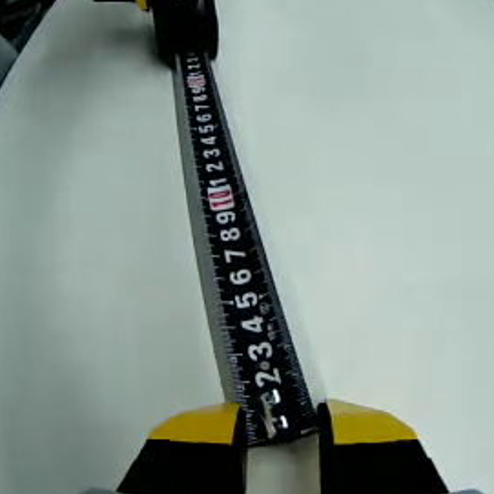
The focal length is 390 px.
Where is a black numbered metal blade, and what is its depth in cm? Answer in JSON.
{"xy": [250, 332], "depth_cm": 13.0}
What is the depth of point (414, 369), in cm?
13.0
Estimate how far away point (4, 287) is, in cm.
15.4
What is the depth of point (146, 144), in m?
0.21
